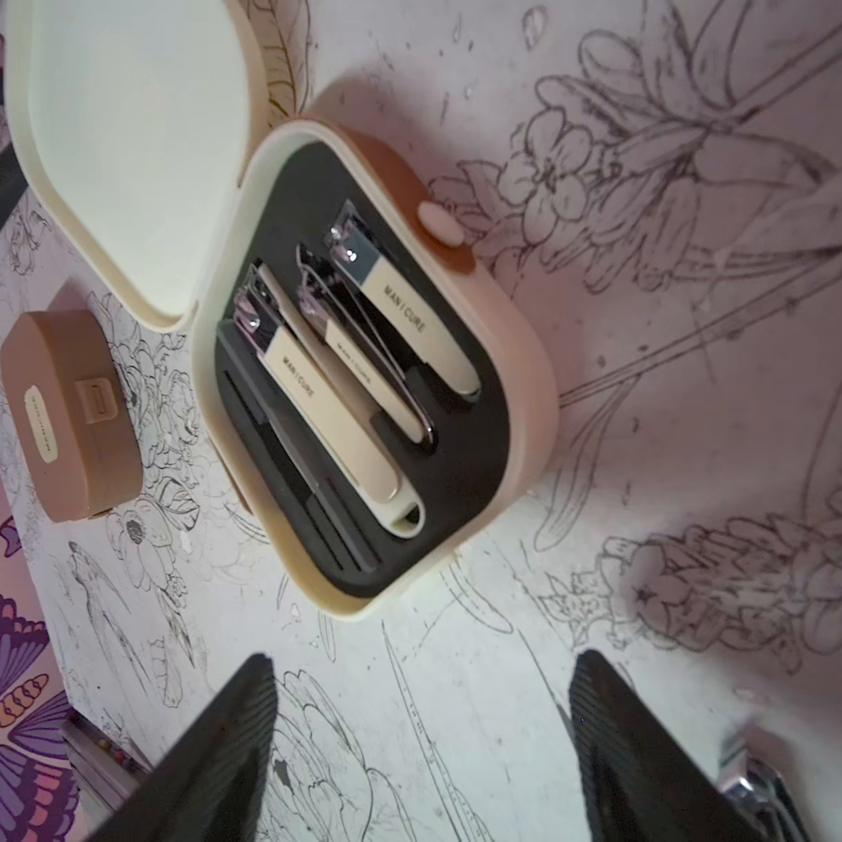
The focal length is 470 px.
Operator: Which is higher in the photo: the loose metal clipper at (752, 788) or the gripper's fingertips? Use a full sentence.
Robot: The gripper's fingertips are higher in the photo.
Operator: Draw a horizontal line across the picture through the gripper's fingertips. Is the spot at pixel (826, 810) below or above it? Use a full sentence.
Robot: In the picture, the spot at pixel (826, 810) is below the gripper's fingertips.
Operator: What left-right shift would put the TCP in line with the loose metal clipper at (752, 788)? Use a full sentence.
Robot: To line the gripper up with the loose metal clipper at (752, 788), it needs to move 6.5cm right.
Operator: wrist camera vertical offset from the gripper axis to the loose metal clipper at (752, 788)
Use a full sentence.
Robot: In the tool frame, the up-or-down offset from the tool line to the loose metal clipper at (752, 788) is 1.6cm down.
